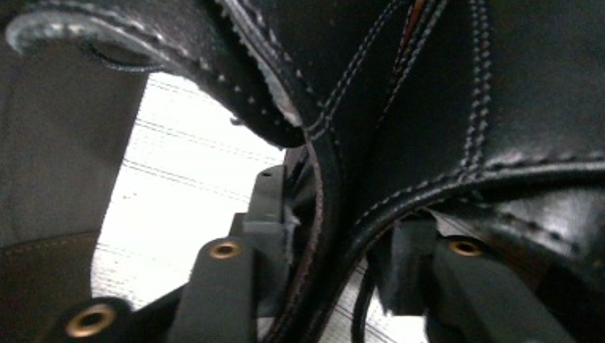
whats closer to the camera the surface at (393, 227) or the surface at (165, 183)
the surface at (393, 227)

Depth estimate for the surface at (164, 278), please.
16.3 centimetres

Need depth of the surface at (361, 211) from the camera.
7.3 centimetres

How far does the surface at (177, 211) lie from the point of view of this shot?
16.1 centimetres

